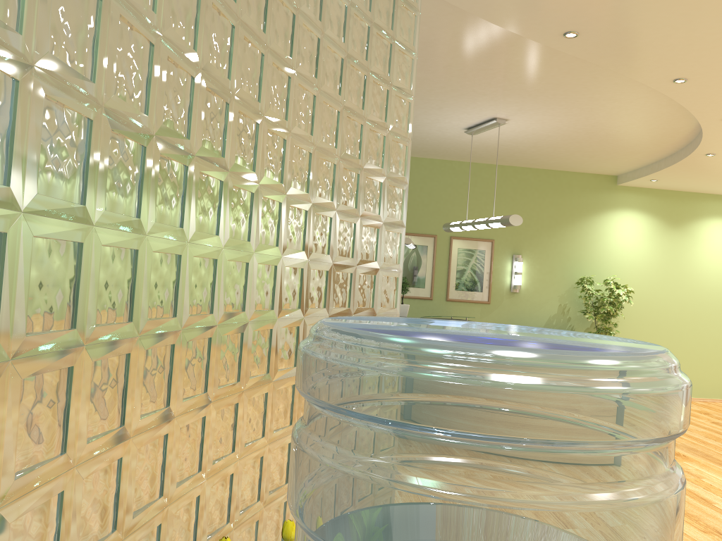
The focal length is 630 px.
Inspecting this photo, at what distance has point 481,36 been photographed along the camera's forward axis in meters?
4.85

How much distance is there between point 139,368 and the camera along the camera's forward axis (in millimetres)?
1244

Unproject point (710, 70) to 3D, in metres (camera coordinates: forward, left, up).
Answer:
(4.81, -2.69, 1.54)

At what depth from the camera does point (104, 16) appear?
3.38 feet

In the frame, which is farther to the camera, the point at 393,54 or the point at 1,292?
the point at 393,54

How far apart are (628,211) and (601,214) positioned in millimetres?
448

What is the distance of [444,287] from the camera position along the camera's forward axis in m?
9.60

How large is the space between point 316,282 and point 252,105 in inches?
29.2

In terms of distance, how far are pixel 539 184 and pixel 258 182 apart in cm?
862

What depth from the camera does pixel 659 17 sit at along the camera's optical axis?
3.99m

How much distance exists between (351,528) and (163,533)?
3.86 ft

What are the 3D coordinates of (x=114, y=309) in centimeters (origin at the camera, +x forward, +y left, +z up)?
(114, 45, -7)

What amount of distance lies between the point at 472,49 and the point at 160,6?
4.31m

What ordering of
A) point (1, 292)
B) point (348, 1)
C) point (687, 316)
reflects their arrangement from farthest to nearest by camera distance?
point (687, 316) > point (348, 1) > point (1, 292)

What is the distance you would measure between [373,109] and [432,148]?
6.50m

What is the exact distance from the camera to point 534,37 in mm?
4433

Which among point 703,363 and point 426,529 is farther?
point 703,363

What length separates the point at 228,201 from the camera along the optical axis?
164cm

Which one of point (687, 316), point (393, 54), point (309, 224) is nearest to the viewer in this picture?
point (309, 224)

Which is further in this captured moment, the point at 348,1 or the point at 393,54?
the point at 393,54

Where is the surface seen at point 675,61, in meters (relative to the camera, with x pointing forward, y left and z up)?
(4.69, -2.36, 1.57)

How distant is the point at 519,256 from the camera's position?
31.8ft

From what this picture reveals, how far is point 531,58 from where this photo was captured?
5.23 meters
